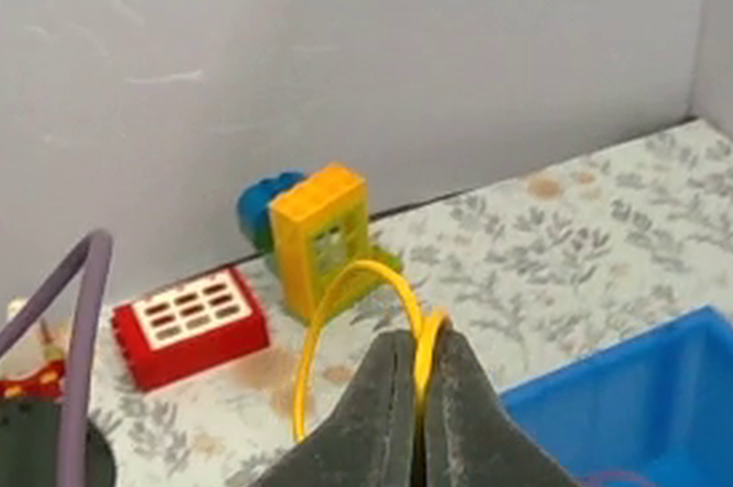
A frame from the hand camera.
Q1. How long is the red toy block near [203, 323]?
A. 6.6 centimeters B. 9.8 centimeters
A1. B. 9.8 centimeters

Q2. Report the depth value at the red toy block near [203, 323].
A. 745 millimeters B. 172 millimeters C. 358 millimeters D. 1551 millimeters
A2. A. 745 millimeters

